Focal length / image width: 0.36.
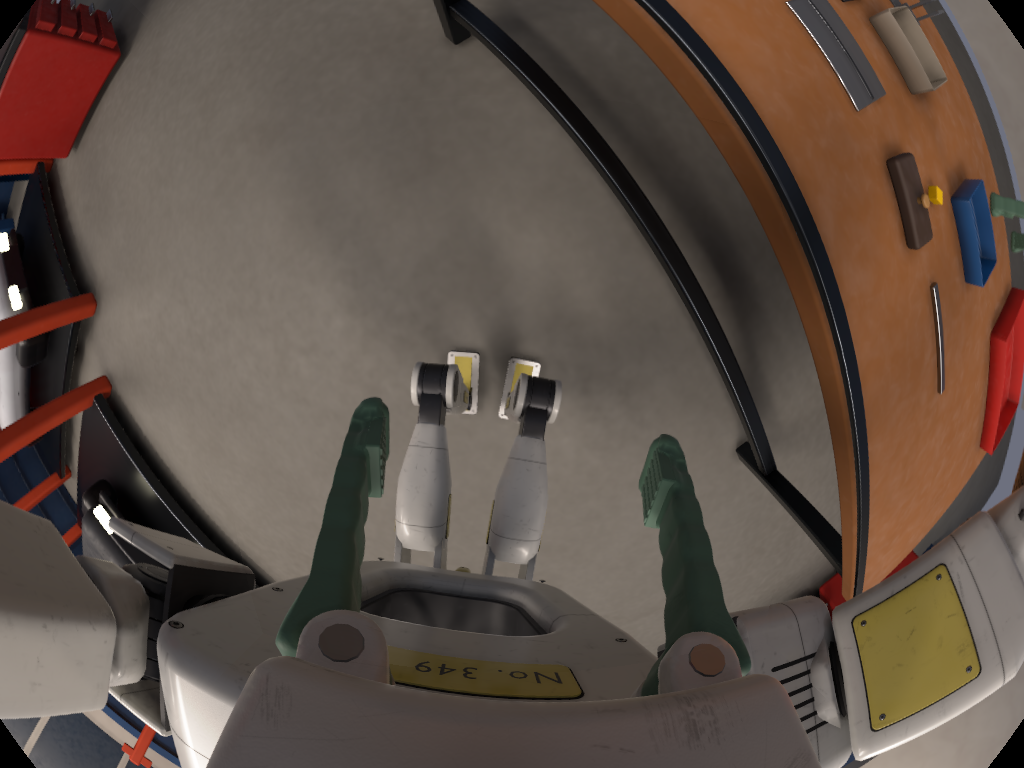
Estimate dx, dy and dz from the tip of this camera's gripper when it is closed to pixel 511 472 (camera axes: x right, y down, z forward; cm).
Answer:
(-0.5, 13.9, 51.7)

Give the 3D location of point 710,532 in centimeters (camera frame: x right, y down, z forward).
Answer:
(97.3, 72.8, 152.6)

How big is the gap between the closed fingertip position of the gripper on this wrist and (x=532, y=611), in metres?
0.390

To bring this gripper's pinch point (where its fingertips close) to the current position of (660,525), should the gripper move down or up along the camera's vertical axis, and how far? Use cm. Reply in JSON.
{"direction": "down", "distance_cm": 2.8}

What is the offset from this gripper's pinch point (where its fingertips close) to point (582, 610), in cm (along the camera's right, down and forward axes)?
(8.5, 25.6, 22.6)

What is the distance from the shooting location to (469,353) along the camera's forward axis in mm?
1216

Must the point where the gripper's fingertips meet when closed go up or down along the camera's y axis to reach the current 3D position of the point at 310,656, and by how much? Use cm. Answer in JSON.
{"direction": "down", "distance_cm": 2.1}

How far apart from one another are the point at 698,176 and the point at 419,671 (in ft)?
4.643

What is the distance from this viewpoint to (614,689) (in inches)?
7.50

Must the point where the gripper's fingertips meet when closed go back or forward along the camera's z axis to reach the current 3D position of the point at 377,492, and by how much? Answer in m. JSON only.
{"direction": "back", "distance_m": 0.036}

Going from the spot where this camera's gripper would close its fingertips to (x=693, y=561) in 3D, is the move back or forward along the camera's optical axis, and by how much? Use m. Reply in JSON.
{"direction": "back", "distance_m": 0.081}

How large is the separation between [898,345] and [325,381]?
1613mm

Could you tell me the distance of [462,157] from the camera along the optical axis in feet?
3.345

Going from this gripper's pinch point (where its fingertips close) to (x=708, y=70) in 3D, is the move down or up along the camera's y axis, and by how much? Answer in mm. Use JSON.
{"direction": "up", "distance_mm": 352}

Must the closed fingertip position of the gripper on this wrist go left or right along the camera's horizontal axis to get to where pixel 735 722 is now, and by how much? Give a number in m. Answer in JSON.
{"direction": "right", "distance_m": 0.033}

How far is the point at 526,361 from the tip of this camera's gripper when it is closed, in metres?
1.055

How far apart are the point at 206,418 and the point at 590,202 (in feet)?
6.253

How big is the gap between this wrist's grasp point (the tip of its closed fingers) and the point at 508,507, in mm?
528

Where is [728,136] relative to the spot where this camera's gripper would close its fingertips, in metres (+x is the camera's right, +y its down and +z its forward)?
(0.240, -0.309, 0.125)

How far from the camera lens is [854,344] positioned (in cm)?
35.0
